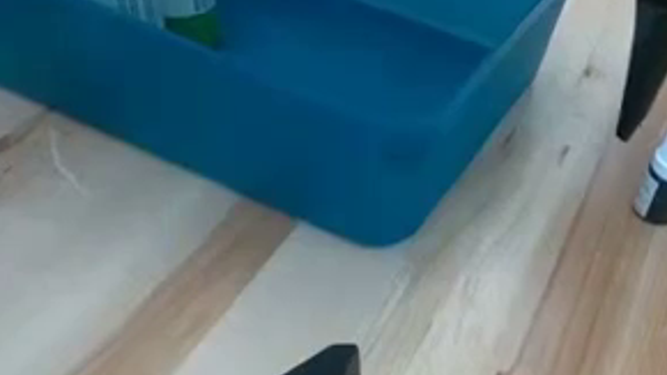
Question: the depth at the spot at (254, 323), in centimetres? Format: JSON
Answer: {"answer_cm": 26.3}

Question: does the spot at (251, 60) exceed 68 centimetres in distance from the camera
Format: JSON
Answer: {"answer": false}

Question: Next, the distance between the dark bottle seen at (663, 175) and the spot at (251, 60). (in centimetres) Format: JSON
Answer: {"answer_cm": 20.5}

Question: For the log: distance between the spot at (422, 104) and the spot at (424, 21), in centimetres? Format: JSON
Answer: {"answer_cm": 7.5}

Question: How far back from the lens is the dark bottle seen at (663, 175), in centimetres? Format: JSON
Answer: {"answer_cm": 28.9}

